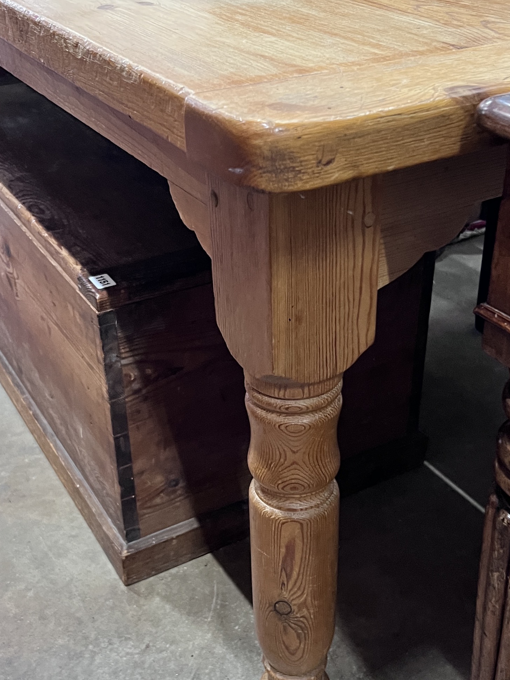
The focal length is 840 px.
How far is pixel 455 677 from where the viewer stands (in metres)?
1.05

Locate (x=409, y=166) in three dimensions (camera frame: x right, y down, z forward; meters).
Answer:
(0.11, -0.12, 0.58)

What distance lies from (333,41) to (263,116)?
195mm

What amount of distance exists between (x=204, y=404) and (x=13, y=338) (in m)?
0.52

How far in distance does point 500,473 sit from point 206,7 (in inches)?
19.2

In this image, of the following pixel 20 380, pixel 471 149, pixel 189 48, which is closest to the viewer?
pixel 471 149

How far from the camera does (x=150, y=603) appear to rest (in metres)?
1.18

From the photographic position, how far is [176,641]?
1.12 m

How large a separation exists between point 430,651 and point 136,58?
84cm

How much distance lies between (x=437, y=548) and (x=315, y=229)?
82 cm

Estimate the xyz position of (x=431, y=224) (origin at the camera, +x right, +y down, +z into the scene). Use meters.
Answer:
(0.14, -0.09, 0.65)

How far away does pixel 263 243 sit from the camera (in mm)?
573

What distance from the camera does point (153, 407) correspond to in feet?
3.63

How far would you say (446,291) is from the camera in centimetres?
202

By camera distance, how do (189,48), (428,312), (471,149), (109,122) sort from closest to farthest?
(471,149) < (189,48) < (109,122) < (428,312)

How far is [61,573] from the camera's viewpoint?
124 cm

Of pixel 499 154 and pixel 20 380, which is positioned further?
pixel 20 380

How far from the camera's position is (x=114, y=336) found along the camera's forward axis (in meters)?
1.03

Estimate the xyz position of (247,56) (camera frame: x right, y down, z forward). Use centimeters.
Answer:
(-1, -20, 62)

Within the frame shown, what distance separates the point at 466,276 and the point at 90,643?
135 centimetres

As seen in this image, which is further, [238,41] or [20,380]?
[20,380]

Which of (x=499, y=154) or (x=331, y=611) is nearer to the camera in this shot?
(x=499, y=154)

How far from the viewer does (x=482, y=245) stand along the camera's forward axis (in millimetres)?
2221
